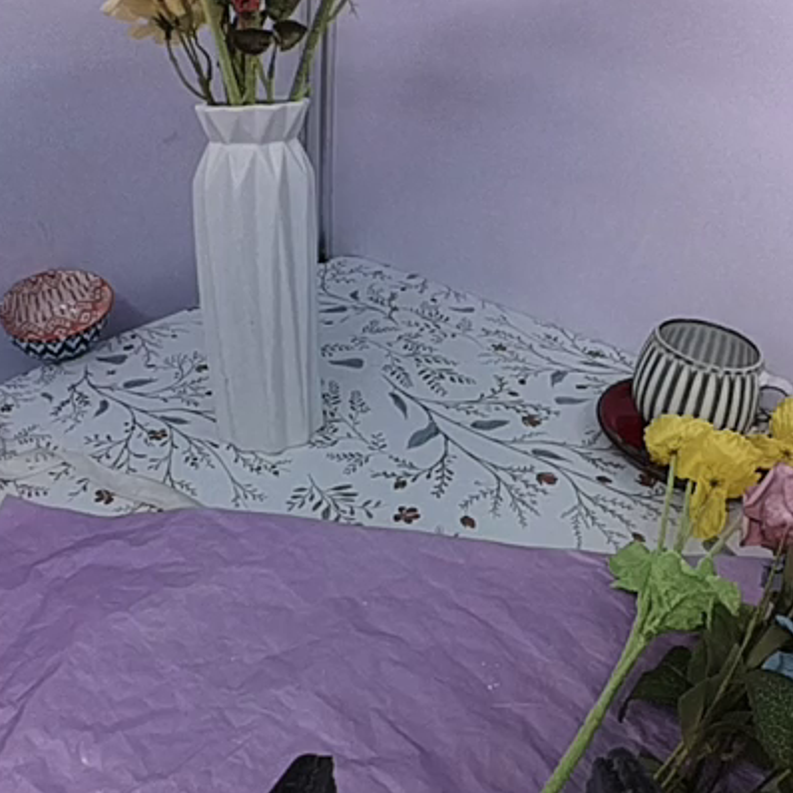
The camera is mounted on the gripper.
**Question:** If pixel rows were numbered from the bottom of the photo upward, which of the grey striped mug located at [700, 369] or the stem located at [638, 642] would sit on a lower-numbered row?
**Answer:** the stem

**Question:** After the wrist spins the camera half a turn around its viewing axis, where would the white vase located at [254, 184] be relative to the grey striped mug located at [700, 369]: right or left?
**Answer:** right

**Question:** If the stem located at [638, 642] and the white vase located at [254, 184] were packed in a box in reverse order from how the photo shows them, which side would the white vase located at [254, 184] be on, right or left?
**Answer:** right

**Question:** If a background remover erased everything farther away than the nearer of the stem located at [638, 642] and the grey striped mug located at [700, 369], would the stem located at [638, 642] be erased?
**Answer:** no

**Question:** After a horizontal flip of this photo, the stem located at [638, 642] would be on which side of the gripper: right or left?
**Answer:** left

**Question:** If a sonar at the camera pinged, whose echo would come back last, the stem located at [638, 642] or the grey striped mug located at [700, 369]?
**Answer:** the grey striped mug

